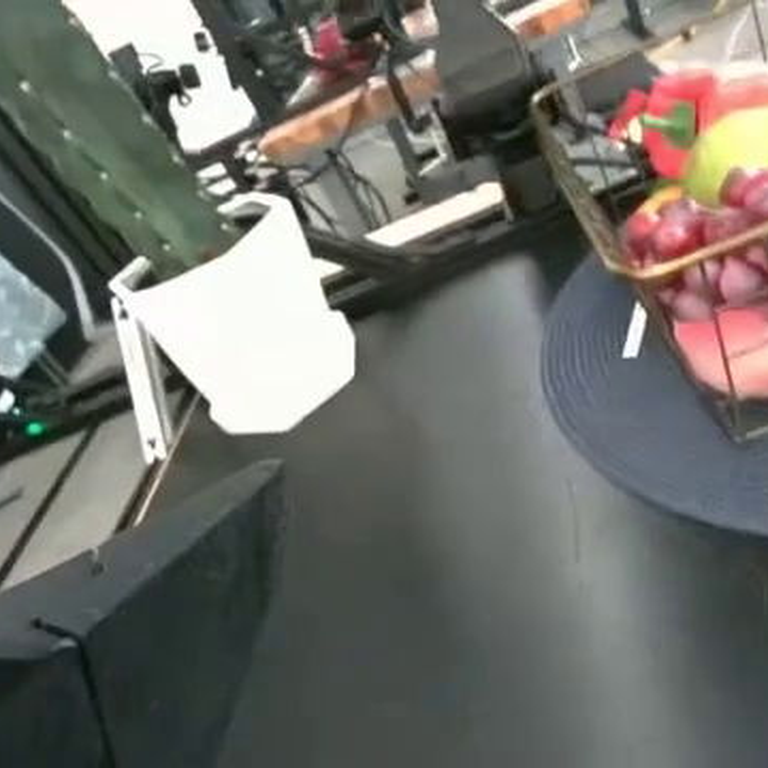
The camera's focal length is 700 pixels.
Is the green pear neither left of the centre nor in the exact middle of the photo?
Yes

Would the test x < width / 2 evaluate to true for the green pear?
No

